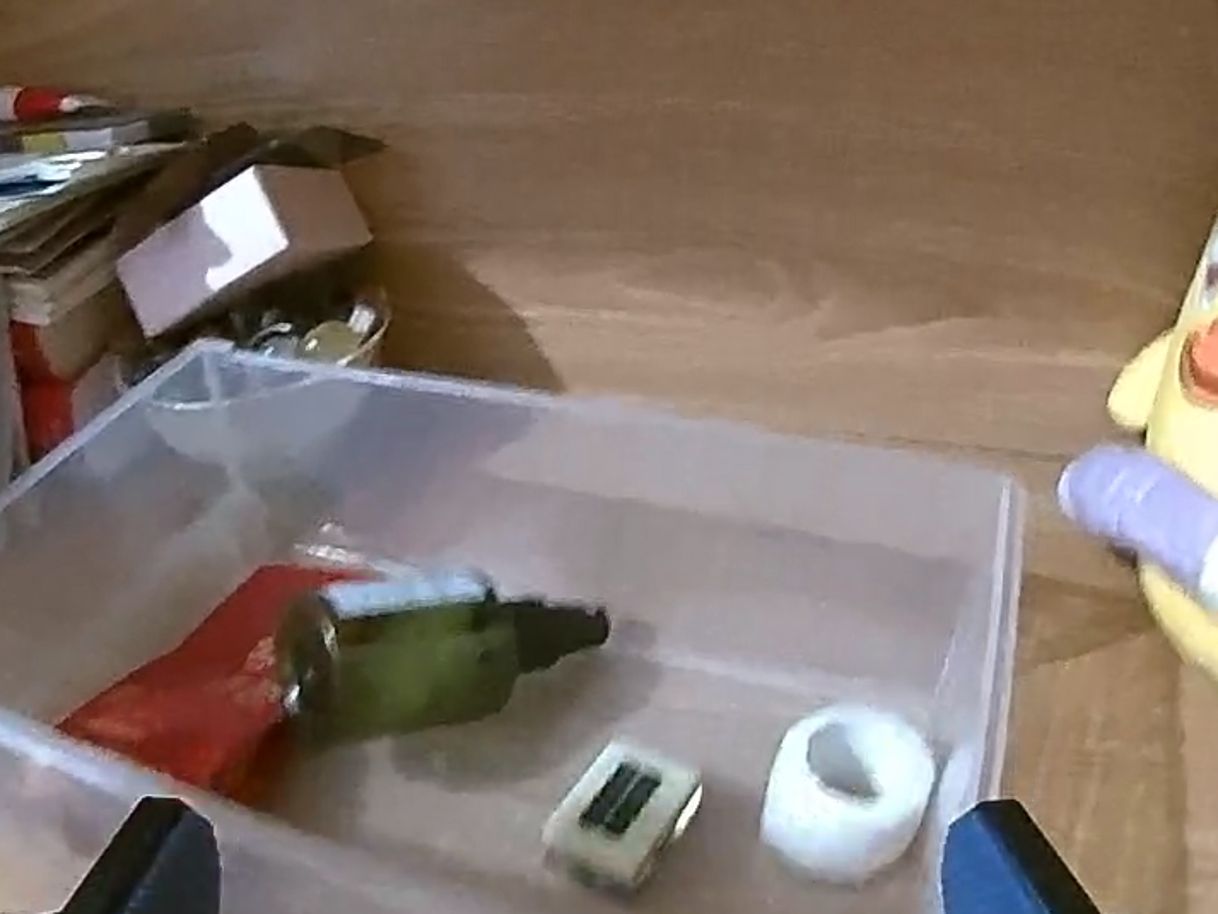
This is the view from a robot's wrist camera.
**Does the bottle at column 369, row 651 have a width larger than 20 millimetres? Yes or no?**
yes

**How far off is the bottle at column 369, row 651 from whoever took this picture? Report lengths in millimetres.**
roughly 249 millimetres

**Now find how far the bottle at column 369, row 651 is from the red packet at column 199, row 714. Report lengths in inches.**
roughly 2.2 inches

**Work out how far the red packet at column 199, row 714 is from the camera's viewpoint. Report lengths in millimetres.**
roughly 263 millimetres

